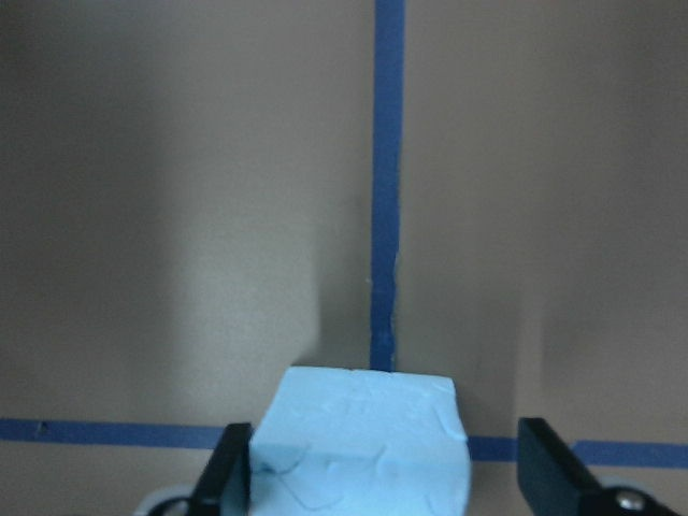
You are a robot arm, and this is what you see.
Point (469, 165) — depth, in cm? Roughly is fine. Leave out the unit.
17
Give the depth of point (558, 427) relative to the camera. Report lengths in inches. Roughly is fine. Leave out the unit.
7
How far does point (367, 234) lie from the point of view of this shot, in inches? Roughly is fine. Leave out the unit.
7
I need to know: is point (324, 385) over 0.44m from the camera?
No.
